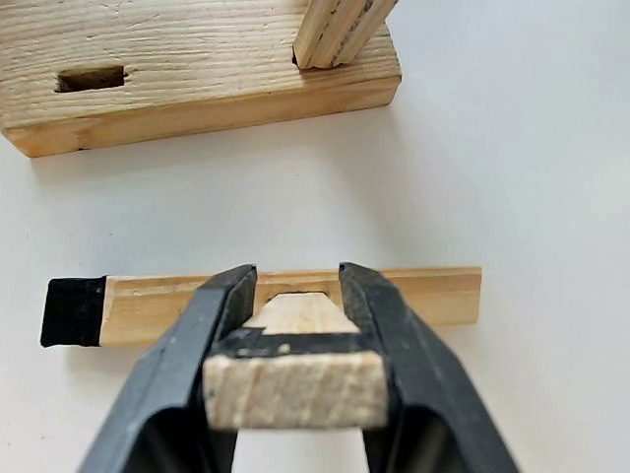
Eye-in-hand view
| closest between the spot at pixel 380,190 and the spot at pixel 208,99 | The spot at pixel 208,99 |
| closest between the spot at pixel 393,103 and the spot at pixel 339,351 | The spot at pixel 339,351 |
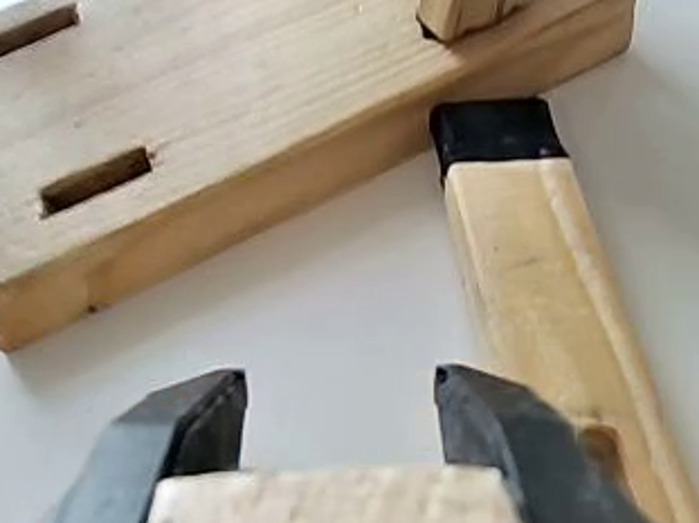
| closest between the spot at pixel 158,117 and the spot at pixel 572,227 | The spot at pixel 572,227 |
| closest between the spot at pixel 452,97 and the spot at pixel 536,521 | The spot at pixel 536,521 |
